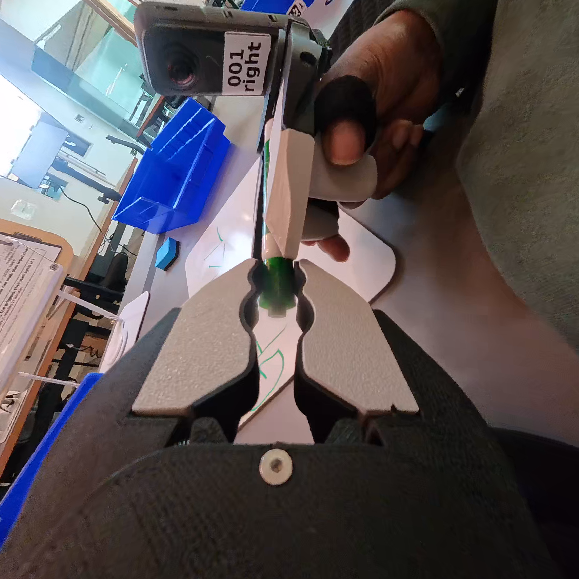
Say the depth of the spot at pixel (128, 364). Use a full sentence.
=> In camera coordinates, the spot at pixel (128, 364) has a depth of 2.9 inches.
Compare the depth of the spot at pixel (259, 44) and the spot at pixel (19, 234). Which is farther? Use a full sentence.
=> Of the spot at pixel (259, 44) and the spot at pixel (19, 234), the more distant from the viewpoint is the spot at pixel (19, 234).
From the spot at pixel (432, 107), how far is the spot at pixel (128, 364)? Use a full sentence.
=> Measured point to point, the spot at pixel (432, 107) and the spot at pixel (128, 364) are 9.0 inches apart.
how far away is the spot at pixel (102, 232) from the camera in this shot
Use a full sentence.
=> Looking through the camera, the spot at pixel (102, 232) is about 70.2 inches away.
Give an estimate of the distance between the spot at pixel (102, 232) and the spot at pixel (4, 382). Use a full sentence.
=> The segment joining the spot at pixel (102, 232) and the spot at pixel (4, 382) has a length of 68.4 inches.
